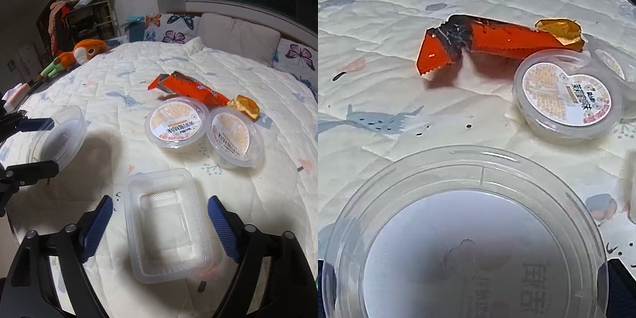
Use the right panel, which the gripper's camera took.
What depth would a depth sensor at the camera report for point (428, 163), in centimetres? Tell me briefly.
13.1 cm from the camera.

What's the range from the camera to point (513, 187), in centimetres? Tell me briefly.
Its depth is about 13.0 cm.

Which is nearer to us in this shot, point (406, 163) or point (357, 299)? Tell me briefly.
That's point (357, 299).

Now find how far point (357, 299) is from point (345, 240). Answer in centimetres. Tell me briefly.
Approximately 2.2 cm.

